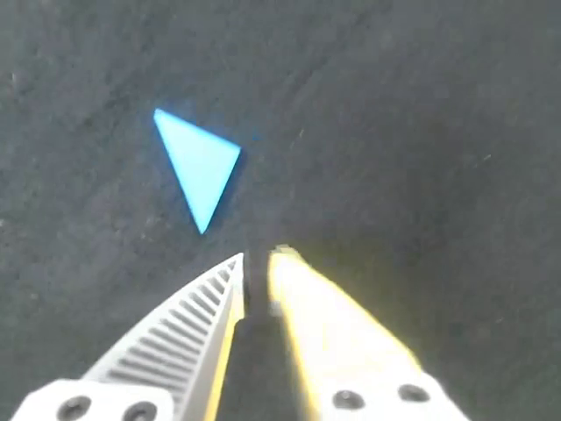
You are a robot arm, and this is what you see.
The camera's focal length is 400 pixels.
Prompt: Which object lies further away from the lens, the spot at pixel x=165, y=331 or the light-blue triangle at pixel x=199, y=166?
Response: light-blue triangle at pixel x=199, y=166

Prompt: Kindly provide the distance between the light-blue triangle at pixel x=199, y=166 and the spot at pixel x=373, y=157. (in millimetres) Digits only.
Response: 72

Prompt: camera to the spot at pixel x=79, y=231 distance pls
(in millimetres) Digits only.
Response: 150

